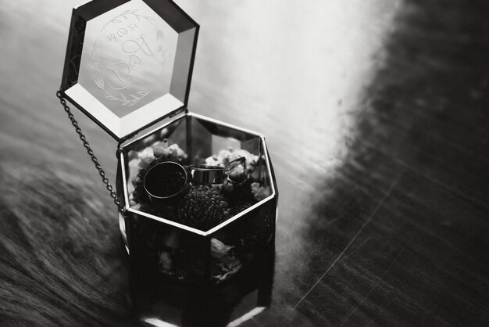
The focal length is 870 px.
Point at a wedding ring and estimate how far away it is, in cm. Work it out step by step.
Position in the image: (206, 174)
Opposite edges: (190, 174), (223, 174)
Apparent size = 223 - 190 = 33 px
True size: about 1.6 cm
Distance = focal length * true size / apparent size = 870 * 1.6 / 33 = 42.2 cm
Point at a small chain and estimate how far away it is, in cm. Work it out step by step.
Position in the image: (91, 152)
Opposite edges: (58, 91), (123, 211)
Apparent size = sqrt((123 - 58)^2 + (211 - 91)^2) = 136 px
True size: about 6.8 cm
Distance = focal length * true size / apparent size = 870 * 6.8 / 136 = 43.5 cm
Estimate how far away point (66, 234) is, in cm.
44.5
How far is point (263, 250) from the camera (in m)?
0.437
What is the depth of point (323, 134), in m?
0.515
